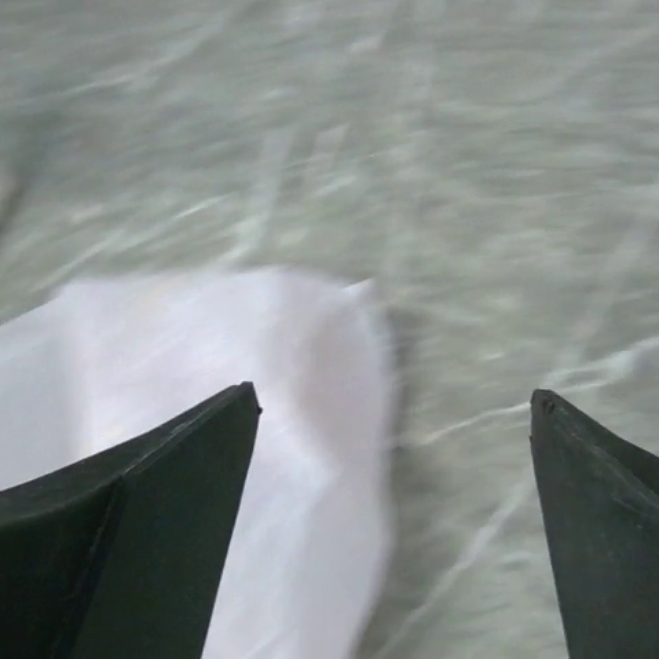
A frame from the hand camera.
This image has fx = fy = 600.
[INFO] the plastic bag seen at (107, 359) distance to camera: 28 cm
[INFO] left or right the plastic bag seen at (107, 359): left
